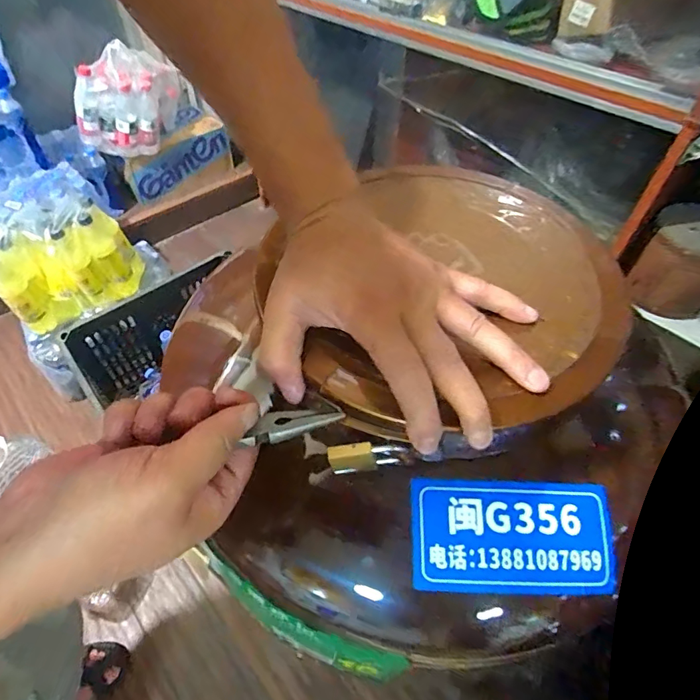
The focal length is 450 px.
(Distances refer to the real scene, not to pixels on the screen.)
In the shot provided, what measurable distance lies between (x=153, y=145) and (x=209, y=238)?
371 millimetres

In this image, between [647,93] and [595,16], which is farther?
[595,16]

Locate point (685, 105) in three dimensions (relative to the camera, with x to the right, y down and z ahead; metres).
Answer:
(0.494, -0.363, 0.704)

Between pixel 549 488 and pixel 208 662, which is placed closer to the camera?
pixel 549 488

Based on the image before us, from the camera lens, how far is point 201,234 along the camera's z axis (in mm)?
1738

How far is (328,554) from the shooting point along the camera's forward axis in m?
0.33

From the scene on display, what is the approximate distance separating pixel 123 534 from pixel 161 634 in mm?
960

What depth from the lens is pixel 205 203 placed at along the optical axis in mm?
1743

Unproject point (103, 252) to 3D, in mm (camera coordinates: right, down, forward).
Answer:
(-594, -234, 1054)

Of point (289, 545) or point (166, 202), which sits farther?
point (166, 202)

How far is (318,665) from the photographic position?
0.92 m

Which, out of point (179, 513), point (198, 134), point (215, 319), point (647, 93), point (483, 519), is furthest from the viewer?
point (198, 134)

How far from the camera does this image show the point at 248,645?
0.93 m

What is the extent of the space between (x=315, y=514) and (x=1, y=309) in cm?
158.9

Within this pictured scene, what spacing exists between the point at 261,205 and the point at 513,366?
1.71m

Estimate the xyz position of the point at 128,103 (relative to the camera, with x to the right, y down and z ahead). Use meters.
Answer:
(-0.715, -0.791, 1.410)

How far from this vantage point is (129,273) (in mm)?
1149

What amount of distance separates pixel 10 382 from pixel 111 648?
0.86 meters

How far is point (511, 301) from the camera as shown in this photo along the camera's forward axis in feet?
0.92

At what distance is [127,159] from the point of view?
1599 mm

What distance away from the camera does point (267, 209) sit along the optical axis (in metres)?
1.79

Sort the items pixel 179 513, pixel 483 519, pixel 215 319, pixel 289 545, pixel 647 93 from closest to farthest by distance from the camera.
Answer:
pixel 179 513, pixel 483 519, pixel 289 545, pixel 215 319, pixel 647 93
